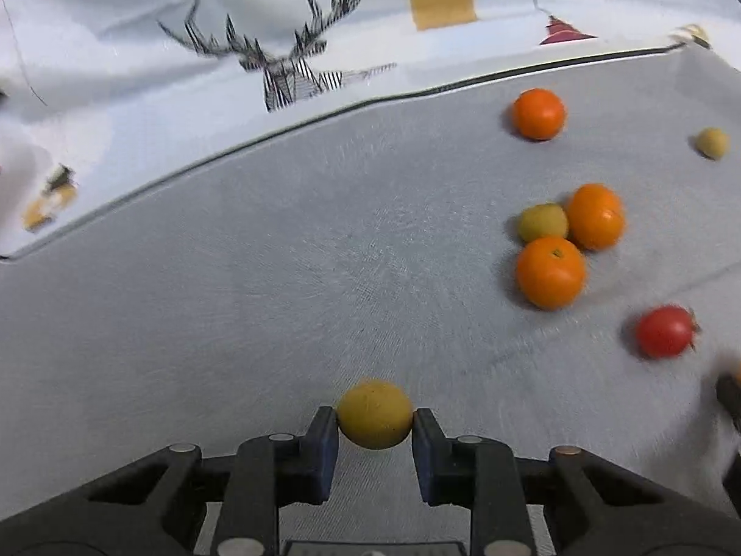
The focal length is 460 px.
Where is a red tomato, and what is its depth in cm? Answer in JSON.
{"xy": [665, 331], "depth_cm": 20.3}
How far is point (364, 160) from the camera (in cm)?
29.1
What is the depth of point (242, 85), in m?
0.34
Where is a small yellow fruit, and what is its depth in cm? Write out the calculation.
Pixel: (375, 411)
Endpoints: (368, 449), (380, 380)
Apparent span = sqrt((380 - 368)**2 + (449 - 380)**2) = 70 px
Actual span ~ 2.3 cm
Distance = focal length * actual span / apparent span = 460 * 2.3 / 70 = 15.1 cm
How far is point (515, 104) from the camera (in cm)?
28.7
